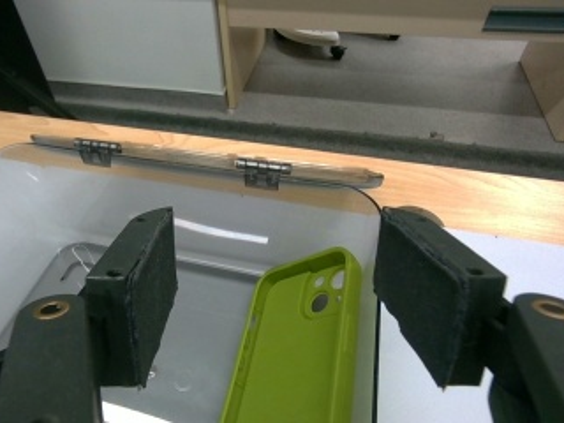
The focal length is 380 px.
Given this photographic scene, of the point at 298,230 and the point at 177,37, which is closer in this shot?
the point at 298,230

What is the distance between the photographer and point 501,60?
1.789 m

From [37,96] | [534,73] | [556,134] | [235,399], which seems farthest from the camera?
[534,73]

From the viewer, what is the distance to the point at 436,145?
139.2cm

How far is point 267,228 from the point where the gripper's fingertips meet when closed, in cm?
12.3

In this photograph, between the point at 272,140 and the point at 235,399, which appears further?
the point at 272,140

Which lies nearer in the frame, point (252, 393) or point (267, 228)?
point (252, 393)

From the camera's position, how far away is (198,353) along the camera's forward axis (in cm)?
23.7

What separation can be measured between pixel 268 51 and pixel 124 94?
28.61 inches

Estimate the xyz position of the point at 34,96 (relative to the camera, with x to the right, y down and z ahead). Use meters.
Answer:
(-0.847, -0.396, 1.225)

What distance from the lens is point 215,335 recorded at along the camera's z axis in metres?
0.245

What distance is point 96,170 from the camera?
226 millimetres

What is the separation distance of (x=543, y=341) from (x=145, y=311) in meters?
0.070

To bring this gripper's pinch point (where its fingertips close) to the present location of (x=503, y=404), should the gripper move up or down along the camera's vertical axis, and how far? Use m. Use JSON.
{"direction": "down", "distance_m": 0.026}

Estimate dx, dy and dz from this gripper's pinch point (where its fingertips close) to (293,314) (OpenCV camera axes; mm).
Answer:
(9, 54, 114)

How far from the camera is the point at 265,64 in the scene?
1753 mm

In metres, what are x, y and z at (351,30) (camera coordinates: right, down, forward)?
(0.216, -0.570, 1.228)

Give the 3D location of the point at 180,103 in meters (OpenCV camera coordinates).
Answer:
(-0.403, -0.429, 1.482)

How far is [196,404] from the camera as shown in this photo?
217mm

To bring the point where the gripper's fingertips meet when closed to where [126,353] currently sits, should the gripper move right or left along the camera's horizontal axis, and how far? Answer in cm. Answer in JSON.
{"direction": "left", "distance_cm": 2.8}

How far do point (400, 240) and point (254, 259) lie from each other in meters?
0.203

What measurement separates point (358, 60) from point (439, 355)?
6.121ft

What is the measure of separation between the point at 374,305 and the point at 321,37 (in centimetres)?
173.7

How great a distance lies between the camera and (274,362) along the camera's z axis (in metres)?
0.213

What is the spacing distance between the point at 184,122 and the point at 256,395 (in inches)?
53.86

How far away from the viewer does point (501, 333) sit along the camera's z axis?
7.0 cm

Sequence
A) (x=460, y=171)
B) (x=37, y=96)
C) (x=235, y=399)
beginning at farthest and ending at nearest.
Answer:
(x=37, y=96) → (x=460, y=171) → (x=235, y=399)
